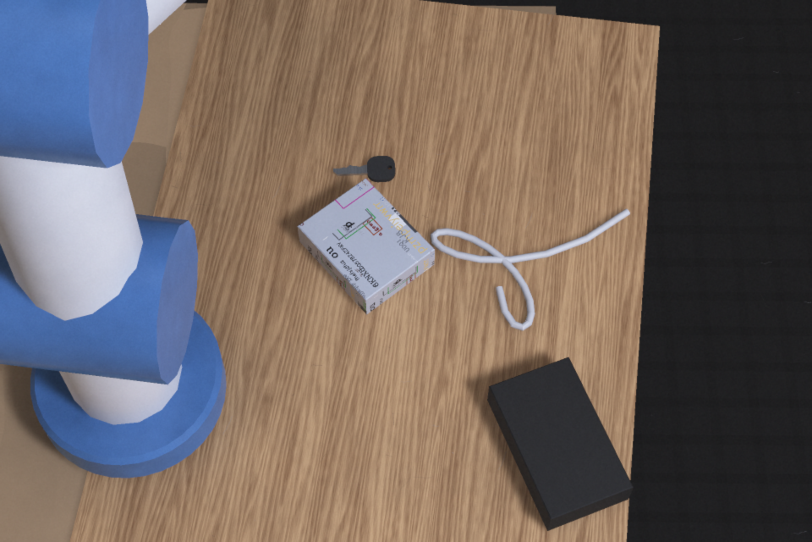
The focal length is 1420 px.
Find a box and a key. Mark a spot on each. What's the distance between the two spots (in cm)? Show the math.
Box: pixel (366, 246), depth: about 110.8 cm
Key: pixel (371, 169), depth: about 116.7 cm
Difference in the image plane: about 6.4 cm
Depth difference = 116.7 - 110.8 = 5.9 cm
Straight-line distance = sqrt(difference in the image plane^2 + depth difference^2) = sqrt(6.4^2 + 5.9^2) = 8.7 cm
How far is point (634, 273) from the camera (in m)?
1.126
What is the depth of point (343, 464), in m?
1.050
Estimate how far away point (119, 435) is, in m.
1.023
